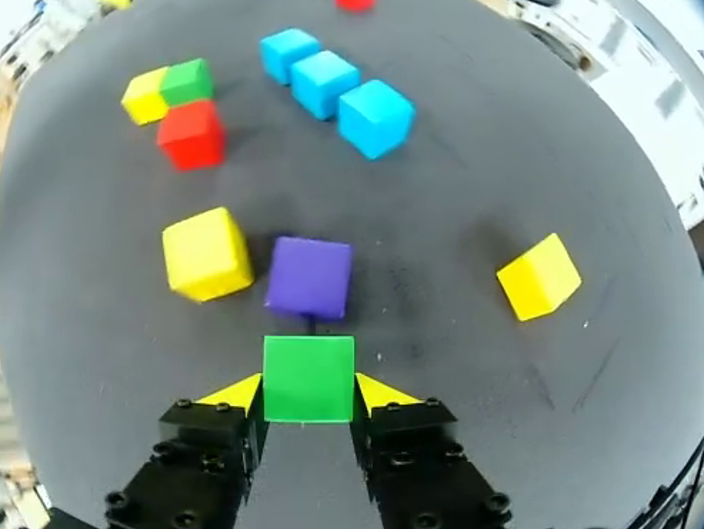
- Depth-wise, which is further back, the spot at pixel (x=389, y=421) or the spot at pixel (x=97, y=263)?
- the spot at pixel (x=97, y=263)
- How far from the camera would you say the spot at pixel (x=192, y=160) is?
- 15.4 cm
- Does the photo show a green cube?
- yes
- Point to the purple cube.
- (x=309, y=275)
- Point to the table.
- (x=481, y=393)
